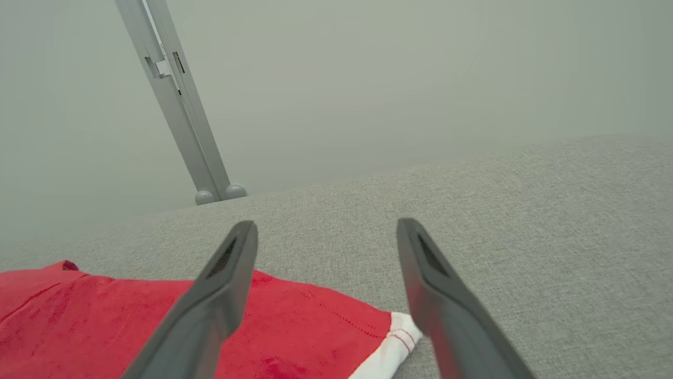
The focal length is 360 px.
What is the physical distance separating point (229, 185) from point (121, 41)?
31.2 centimetres

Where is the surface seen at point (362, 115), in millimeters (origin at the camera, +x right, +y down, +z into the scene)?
(48, -134, 658)

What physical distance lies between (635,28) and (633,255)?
0.567 metres

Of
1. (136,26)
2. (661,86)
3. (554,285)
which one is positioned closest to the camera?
(554,285)

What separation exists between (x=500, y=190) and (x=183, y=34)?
532mm

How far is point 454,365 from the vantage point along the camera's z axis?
0.230 feet

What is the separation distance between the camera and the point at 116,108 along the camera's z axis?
0.625 meters

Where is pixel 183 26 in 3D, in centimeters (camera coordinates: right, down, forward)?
(-24.7, -26.4, 56.8)

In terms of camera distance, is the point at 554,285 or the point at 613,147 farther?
the point at 613,147

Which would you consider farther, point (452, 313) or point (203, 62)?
point (203, 62)

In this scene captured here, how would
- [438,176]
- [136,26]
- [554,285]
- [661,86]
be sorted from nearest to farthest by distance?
[554,285] → [438,176] → [136,26] → [661,86]

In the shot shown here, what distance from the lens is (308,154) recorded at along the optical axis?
689 mm

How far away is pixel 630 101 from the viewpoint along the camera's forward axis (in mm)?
669

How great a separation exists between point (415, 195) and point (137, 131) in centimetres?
55.4

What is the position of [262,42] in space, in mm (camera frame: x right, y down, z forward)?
(-122, -242, 588)

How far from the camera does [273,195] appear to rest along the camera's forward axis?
0.398 m

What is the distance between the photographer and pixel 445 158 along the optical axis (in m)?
0.709

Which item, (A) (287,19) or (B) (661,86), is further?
(B) (661,86)

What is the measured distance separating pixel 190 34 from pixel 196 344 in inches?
24.39

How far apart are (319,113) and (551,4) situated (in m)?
0.407

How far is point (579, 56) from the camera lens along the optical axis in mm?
626

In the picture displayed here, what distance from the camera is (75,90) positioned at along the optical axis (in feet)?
1.982

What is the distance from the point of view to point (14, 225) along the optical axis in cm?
73.0
